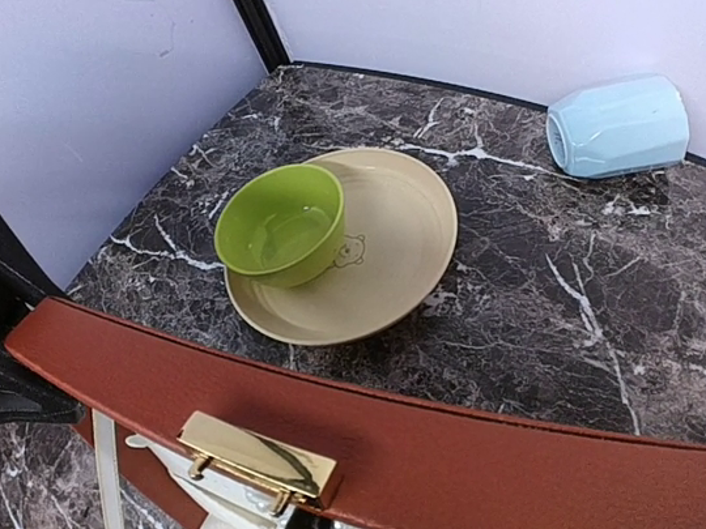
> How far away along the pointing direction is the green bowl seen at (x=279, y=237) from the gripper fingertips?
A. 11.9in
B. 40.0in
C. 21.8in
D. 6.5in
A.
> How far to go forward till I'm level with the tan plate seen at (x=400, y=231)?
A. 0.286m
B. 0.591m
A.
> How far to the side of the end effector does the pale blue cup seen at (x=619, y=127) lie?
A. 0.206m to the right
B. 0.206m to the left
A.
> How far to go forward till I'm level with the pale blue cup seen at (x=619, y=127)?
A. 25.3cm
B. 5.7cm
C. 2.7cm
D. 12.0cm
A.
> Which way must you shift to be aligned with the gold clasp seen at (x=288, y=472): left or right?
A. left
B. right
A.
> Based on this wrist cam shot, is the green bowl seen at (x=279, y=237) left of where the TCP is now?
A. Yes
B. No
A.
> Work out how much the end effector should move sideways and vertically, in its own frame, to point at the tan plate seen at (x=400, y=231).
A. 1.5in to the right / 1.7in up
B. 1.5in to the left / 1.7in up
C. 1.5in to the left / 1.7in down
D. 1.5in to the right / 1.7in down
D.
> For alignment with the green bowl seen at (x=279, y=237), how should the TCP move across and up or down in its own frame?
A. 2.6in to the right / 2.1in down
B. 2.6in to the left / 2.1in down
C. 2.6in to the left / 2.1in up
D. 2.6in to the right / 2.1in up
B.
